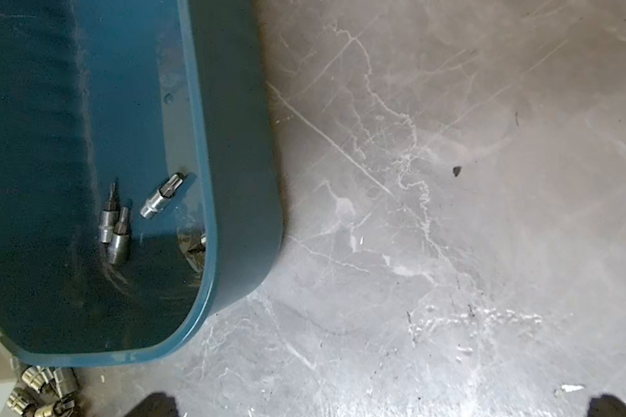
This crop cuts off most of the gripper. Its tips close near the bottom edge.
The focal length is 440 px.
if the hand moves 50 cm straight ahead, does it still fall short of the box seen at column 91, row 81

No

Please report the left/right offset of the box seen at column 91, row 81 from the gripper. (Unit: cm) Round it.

Approximately 19 cm left.

